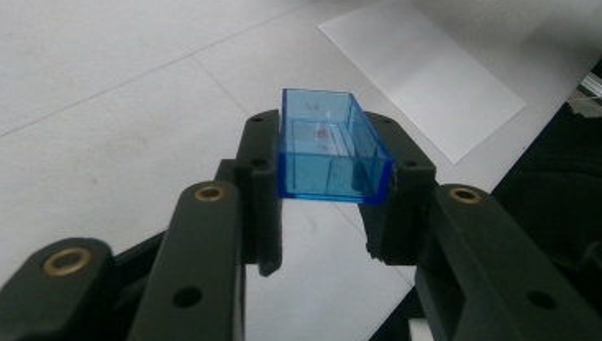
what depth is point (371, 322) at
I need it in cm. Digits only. 17.4
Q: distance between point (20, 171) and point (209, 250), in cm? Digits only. 16.3
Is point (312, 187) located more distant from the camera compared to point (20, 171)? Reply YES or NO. NO
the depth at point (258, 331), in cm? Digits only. 16.0
